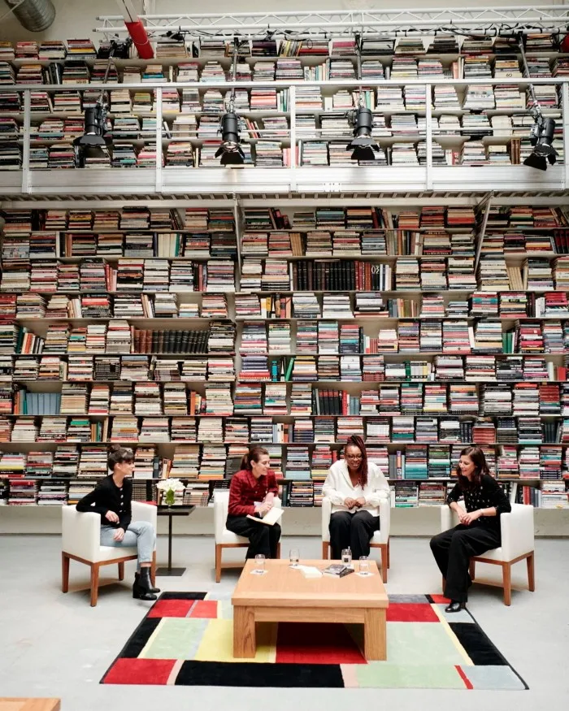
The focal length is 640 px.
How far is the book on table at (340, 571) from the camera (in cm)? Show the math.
Endpoints: (322, 570), (354, 570)
Actual size ~ 18.8 cm
Apparent size = 354 - 322 = 32 px
Depth = focal length * actual size / apparent size = 640 * 18.8 / 32 = 376.0 cm
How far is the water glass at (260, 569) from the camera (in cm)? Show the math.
Endpoints: (261, 554), (258, 574)
Actual size ~ 12.8 cm
Apparent size = sqrt((261 - 258)**2 + (574 - 554)**2) = 20 px
Depth = focal length * actual size / apparent size = 640 * 12.8 / 20 = 409.6 cm
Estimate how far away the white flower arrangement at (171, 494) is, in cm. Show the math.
Endpoints: (170, 478), (170, 507)
Actual size ~ 22.6 cm
Apparent size = 507 - 478 = 29 px
Depth = focal length * actual size / apparent size = 640 * 22.6 / 29 = 498.8 cm
